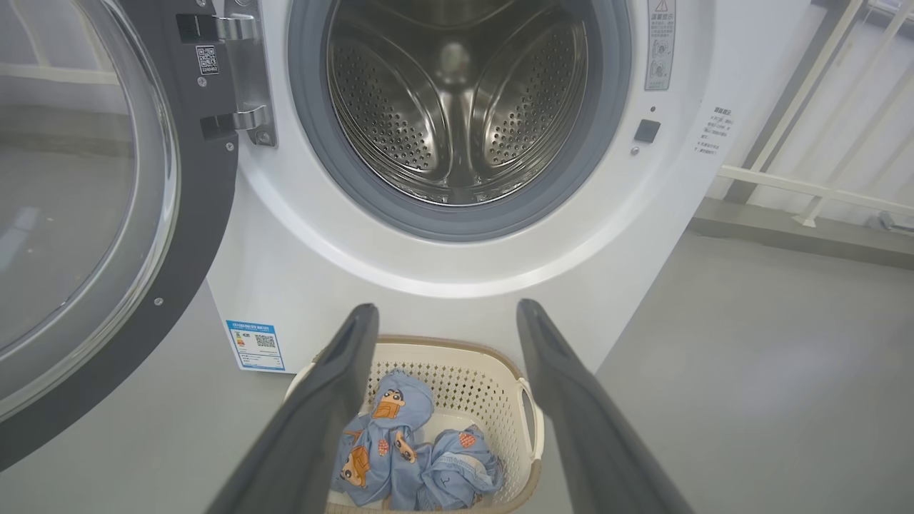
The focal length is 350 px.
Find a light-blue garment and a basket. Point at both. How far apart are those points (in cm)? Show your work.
Light-blue garment: at (461, 475), depth ≈ 41.3 cm
Basket: at (477, 384), depth ≈ 53.7 cm
Difference in the image plane ≈ 6.6 cm
Depth difference = 53.7 - 41.3 = 12.4 cm
Straight-line distance = √(difference in the image plane² + depth difference²) = √(6.6² + 12.4²) = 14.0 cm
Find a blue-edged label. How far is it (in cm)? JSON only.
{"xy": [255, 338], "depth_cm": 50.2}
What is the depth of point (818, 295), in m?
1.029
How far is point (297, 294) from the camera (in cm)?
45.8
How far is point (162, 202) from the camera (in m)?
0.263
